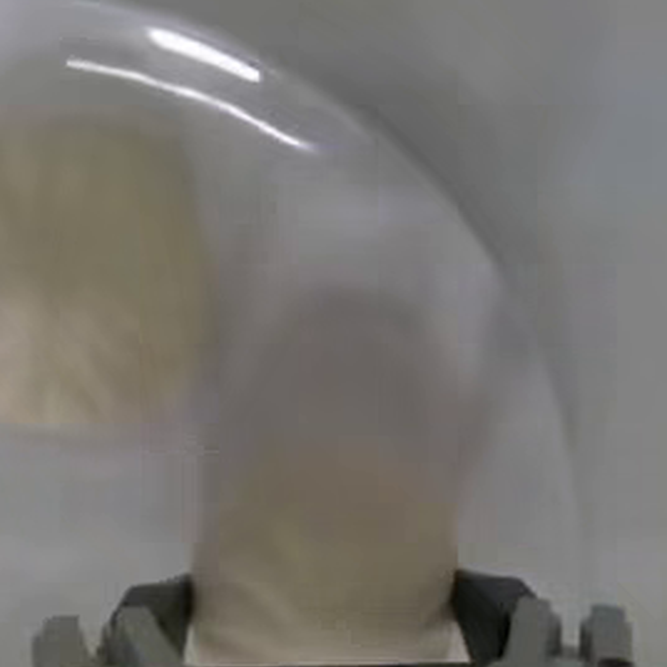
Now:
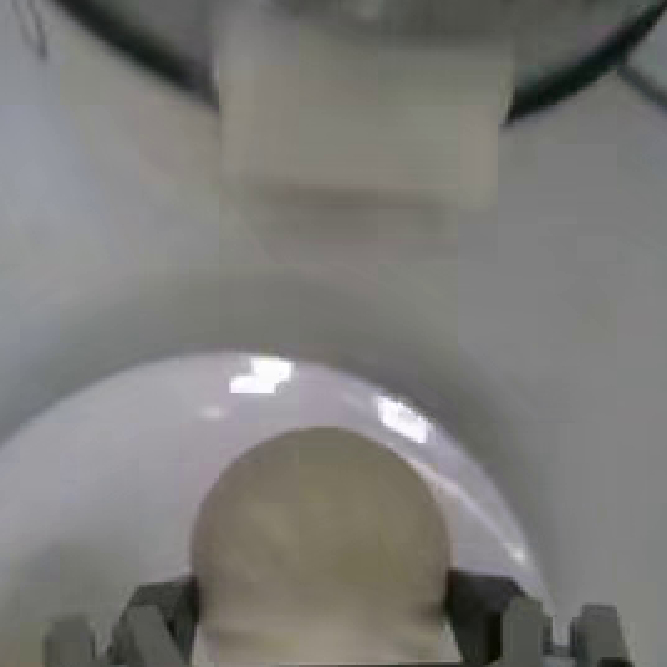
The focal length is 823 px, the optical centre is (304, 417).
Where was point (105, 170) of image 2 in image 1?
out of view
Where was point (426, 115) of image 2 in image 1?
out of view
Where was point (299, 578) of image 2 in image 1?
moved
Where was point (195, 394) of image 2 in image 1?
out of view
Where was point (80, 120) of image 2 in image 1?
out of view
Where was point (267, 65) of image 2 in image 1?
out of view
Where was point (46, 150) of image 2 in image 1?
out of view
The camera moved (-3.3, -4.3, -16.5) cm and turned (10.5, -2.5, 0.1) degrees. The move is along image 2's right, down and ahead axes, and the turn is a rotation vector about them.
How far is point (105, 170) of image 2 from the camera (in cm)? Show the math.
Match in image 1: out of view, so can't triangulate
Estimated depth ≈ 41.4 cm
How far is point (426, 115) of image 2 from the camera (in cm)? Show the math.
Match in image 1: out of view, so can't triangulate
Estimated depth ≈ 23.1 cm
